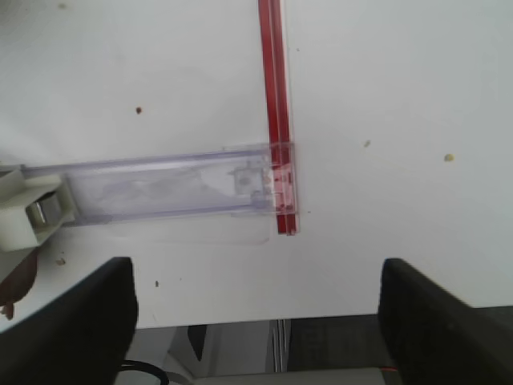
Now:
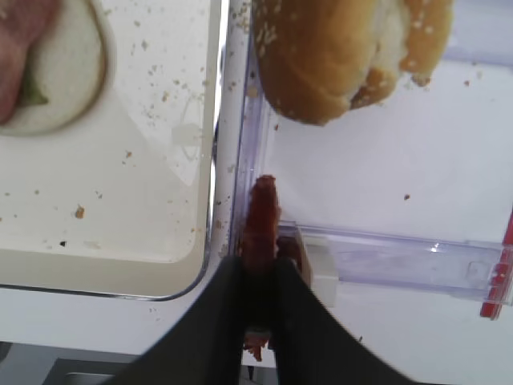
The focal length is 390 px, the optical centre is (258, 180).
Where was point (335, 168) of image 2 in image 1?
[44, 93]
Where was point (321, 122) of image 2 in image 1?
out of view
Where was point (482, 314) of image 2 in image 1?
[279, 231]
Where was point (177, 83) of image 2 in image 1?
out of view
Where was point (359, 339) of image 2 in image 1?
[153, 285]
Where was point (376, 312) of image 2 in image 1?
[159, 249]
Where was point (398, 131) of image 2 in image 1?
[94, 32]
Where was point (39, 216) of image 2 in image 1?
out of view
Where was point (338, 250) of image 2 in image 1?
[88, 187]
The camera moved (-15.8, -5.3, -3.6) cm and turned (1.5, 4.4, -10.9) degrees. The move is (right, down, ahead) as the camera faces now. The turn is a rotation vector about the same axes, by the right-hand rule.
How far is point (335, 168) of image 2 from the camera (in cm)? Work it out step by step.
Match in image 1: (44, 93)
Lens distortion: small
With the camera's turn undone = (44, 93) rotated by (-1.5, -4.4, 10.9) degrees = (26, 57)
Parallax in x = 26 − 335 = -309 px
Pixels from centre = 26 − 258 = -232 px
Depth = (focal length × move right − pixels from centre × move ahead) ÷ parallax = (390 × (-15.8) − (-232) × (-3.6)) ÷ (-309) = (-6162 − 835.2) ÷ (-309) = -6997.2 ÷ (-309) = 22.6 cm
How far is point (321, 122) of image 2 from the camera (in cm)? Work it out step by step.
Match in image 1: out of view, so can't triangulate
Estimated depth ≈ 14.4 cm
